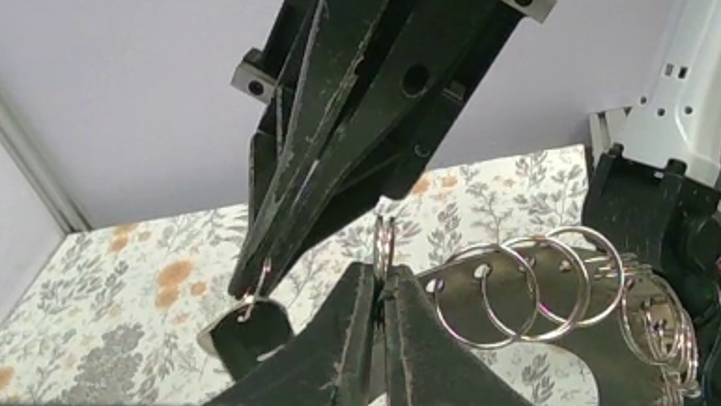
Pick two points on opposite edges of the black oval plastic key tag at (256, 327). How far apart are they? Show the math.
Physical size ≈ 2.1 cm
Edge pixels: (219, 357), (282, 307)
Size in the image = sqrt((282 - 219)^2 + (357 - 307)^2) = 80 px
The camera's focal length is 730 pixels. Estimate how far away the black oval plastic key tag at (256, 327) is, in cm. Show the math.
Distance from the camera = focal length * physical size / size in the image = 730 * 2.1 / 80 = 19.2 cm
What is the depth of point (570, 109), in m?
0.849
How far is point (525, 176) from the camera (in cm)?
78.5
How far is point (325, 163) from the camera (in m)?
0.210
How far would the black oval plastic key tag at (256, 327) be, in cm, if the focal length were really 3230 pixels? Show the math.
Distance from the camera = focal length * physical size / size in the image = 3230 * 2.1 / 80 = 84.8 cm
